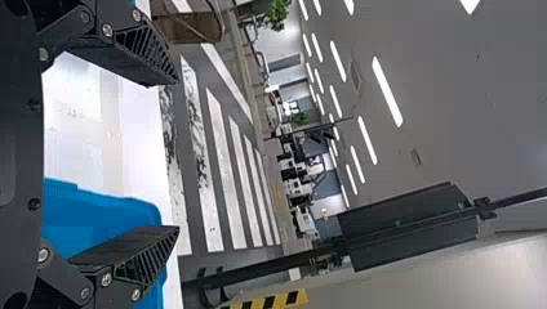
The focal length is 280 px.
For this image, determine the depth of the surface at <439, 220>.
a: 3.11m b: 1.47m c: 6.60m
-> b
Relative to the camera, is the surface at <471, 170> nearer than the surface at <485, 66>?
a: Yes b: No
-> b
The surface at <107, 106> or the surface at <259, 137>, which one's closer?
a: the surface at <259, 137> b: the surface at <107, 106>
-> b
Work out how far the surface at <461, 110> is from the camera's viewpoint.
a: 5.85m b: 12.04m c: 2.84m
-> c
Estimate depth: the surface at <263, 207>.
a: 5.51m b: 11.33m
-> a
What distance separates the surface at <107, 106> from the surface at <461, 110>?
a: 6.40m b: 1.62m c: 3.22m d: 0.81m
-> c
